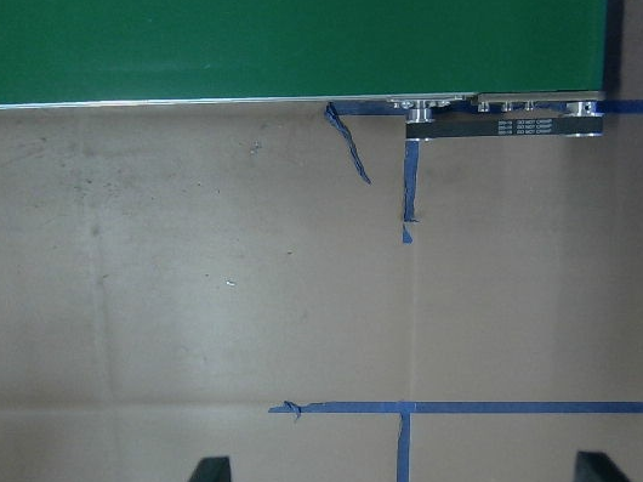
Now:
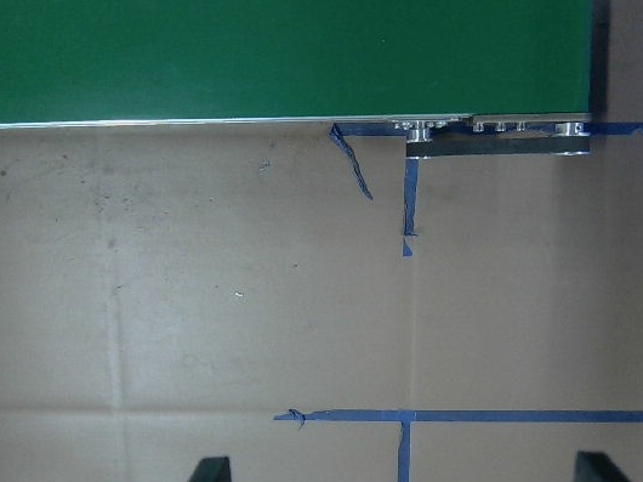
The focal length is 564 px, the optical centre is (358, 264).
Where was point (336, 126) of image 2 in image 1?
[331, 106]
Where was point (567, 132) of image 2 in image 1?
[578, 113]
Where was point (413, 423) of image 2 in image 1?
[412, 414]
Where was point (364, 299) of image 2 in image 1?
[362, 288]
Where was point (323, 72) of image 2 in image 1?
[316, 47]
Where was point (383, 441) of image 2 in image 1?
[383, 433]
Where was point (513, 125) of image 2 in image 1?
[521, 105]
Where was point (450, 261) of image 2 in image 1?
[452, 248]
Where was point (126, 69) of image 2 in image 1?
[104, 45]
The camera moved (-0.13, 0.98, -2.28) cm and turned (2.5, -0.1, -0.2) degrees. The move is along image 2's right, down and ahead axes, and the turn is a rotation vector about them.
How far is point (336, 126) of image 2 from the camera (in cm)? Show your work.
In image 1: (331, 106)
Lens distortion: small
Without the rotation = (331, 106) rotated by (-2.5, 0.1, 0.2) degrees = (333, 132)
Disparity in y = 132 - 126 = 6 px, too small to triangulate
Estimated depth ≈ 44.9 cm
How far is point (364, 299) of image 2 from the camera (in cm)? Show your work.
In image 1: (362, 288)
Lens distortion: small
Without the rotation = (362, 288) rotated by (-2.5, 0.1, 0.2) degrees = (363, 313)
Disparity in y = 313 - 299 = 14 px
Pixels from centre = 313 - 264 = 49 px
Depth = (focal length * move down - pixels from centre * move ahead) / disparity = (564 * 0.98 - 49 * (-2.28)) / 14 = (552.72 - (-111.72)) / 14 = 664.44 / 14 = 47.5 cm
